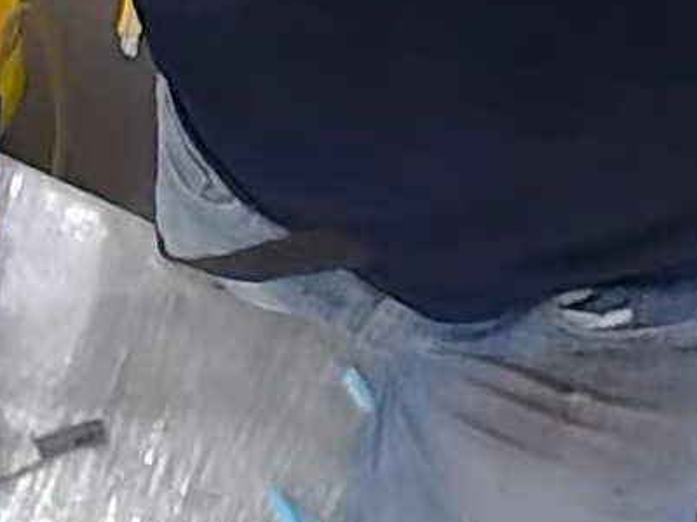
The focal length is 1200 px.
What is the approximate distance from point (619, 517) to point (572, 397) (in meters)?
0.057

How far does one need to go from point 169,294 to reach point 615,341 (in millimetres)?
359

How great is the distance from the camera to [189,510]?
760 mm

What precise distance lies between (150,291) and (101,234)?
55mm

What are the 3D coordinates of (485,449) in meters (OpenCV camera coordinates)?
(0.063, 0.089, 0.575)

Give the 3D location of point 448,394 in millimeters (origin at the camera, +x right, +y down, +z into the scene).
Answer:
(48, 65, 592)

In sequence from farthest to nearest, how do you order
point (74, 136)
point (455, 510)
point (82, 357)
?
point (74, 136) > point (82, 357) > point (455, 510)

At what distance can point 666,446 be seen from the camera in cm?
54.9

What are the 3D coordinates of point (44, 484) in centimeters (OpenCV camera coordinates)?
(-19.5, 14.5, 75.2)

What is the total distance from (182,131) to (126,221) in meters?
0.237

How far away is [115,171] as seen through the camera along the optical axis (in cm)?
156.3

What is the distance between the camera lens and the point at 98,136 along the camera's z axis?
1.545 meters

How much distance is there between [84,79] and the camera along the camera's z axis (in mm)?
1539

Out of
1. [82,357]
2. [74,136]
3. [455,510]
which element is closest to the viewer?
[455,510]

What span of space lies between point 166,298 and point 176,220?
0.386 ft

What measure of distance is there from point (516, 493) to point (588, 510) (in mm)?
32

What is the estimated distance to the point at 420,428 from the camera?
2.010 ft

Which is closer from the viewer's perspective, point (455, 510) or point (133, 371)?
point (455, 510)

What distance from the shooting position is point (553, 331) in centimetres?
54.9

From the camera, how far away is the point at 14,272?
79.8 cm

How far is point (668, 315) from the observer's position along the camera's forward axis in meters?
0.531

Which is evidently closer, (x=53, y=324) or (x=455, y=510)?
(x=455, y=510)
